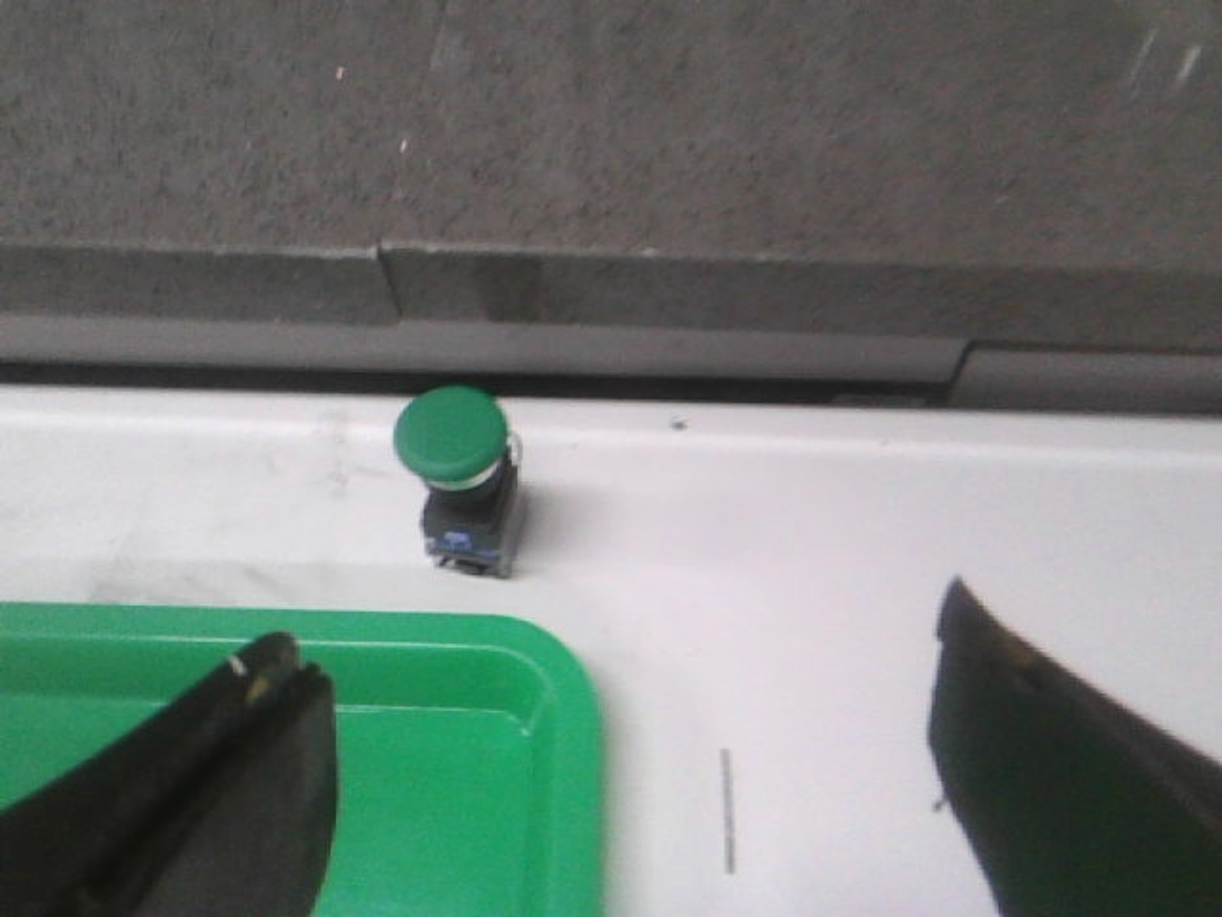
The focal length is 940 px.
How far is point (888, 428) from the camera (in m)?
0.401
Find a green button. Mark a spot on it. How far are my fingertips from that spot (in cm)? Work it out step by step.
Where the fingertips would meet: pixel (629, 694), depth: about 11.7 cm
Green button: pixel (451, 430), depth: about 31.0 cm
Ahead = object depth - fingertip depth = 31.0 - 11.7 = 19.3 cm
Right of the fingertips: about -5.4 cm
Down from the fingertips: about -3.4 cm
Straight-line distance = sqrt(ahead^2 + right^2 + down^2) = sqrt(19.3^2 + (-5.4)^2 + (-3.4)^2) = 20.3 cm
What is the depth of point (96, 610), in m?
0.319
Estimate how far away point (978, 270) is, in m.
0.330
